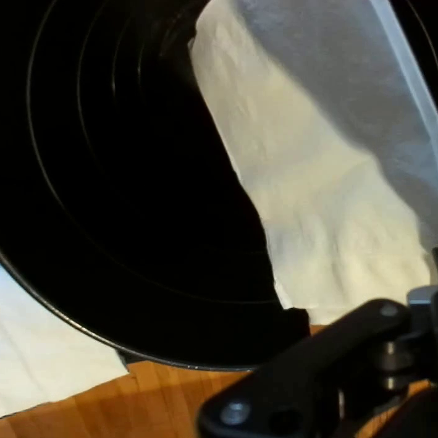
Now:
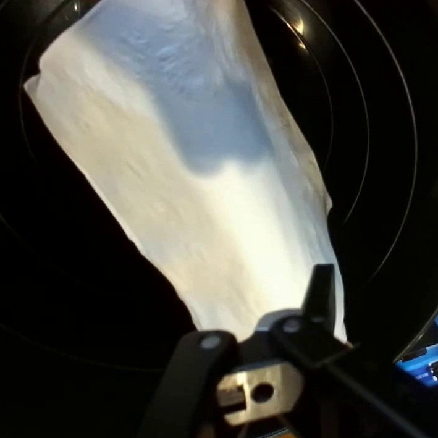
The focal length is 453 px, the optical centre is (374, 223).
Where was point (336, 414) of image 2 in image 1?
on the gripper
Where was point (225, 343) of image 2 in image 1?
on the gripper
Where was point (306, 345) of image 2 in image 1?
on the gripper
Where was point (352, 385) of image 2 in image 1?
on the gripper
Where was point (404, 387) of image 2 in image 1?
on the gripper
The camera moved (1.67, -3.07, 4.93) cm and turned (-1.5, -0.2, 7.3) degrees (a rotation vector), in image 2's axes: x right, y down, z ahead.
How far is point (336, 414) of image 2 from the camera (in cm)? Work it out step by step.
Match in image 1: it moves with the camera, so can't triangulate
Depth by eye ≈ 9.8 cm
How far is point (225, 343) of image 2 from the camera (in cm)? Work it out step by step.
Match in image 1: it moves with the camera, so can't triangulate
Depth by eye ≈ 10.6 cm
